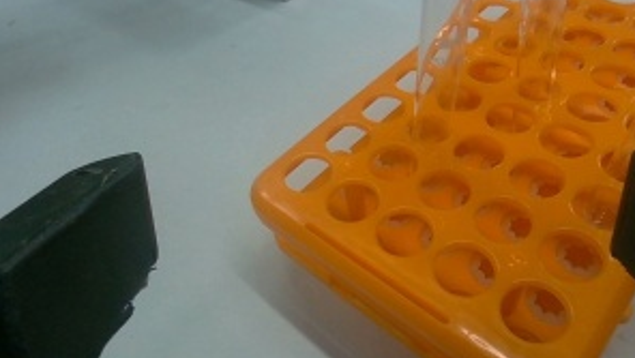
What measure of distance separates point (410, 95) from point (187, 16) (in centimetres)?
26.0

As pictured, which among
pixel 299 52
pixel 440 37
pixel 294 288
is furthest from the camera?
pixel 299 52

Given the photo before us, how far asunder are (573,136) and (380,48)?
0.557ft

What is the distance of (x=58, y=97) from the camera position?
335 millimetres

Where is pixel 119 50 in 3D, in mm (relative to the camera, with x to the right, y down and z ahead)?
(-152, -99, 366)

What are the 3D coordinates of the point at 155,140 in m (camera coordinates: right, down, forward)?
(-0.096, -0.023, 0.284)

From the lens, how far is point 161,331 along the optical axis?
198 millimetres

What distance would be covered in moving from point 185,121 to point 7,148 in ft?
0.378

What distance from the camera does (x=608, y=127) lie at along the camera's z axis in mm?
164

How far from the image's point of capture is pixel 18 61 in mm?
380

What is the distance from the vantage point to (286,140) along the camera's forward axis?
0.264 m

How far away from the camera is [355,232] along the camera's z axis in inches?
6.02

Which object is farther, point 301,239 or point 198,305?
point 198,305

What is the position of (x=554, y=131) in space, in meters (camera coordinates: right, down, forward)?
(0.089, -0.018, 0.169)

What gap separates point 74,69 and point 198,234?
20.9cm

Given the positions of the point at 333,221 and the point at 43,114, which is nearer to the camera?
the point at 333,221

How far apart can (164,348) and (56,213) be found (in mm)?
143

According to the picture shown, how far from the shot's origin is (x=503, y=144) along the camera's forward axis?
16.7 cm

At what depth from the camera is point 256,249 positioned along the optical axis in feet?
0.712

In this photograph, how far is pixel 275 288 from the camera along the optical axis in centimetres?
20.2

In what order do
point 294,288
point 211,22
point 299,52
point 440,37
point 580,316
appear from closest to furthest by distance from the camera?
point 580,316 → point 440,37 → point 294,288 → point 299,52 → point 211,22

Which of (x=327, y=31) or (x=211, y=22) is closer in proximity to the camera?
(x=327, y=31)

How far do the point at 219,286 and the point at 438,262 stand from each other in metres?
0.106
